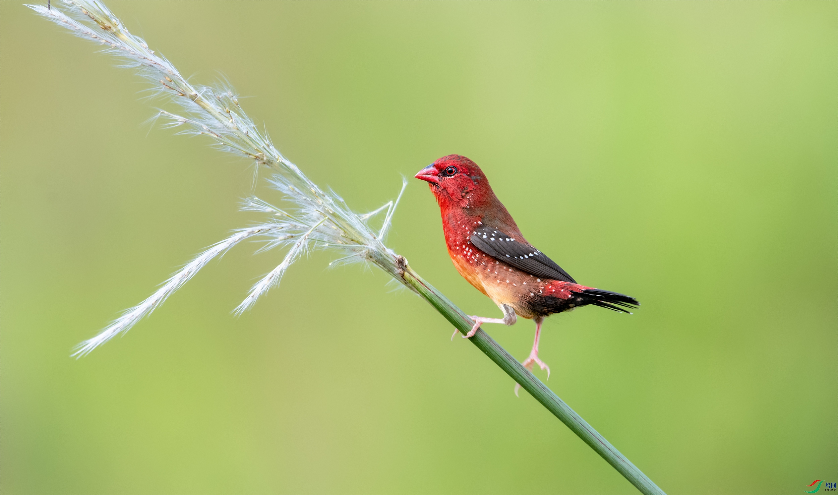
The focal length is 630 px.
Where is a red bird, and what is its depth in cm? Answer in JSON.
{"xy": [503, 254], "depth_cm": 23.5}
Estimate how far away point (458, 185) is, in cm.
23.9
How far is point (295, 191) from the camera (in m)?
0.188
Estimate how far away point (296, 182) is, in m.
0.189
